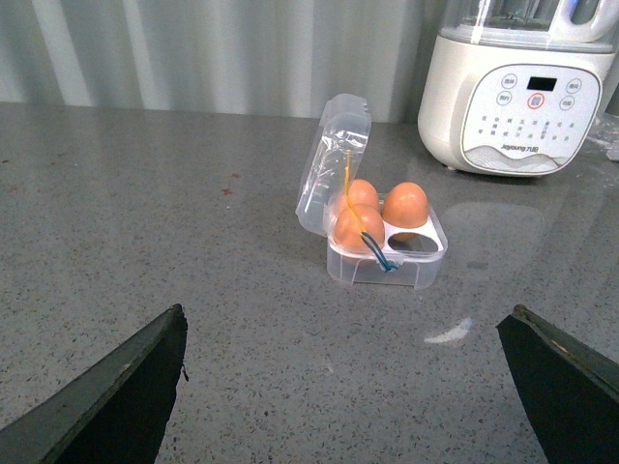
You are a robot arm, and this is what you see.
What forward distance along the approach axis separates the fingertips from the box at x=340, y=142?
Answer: around 19.8 centimeters
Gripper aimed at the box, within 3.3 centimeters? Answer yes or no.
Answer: yes
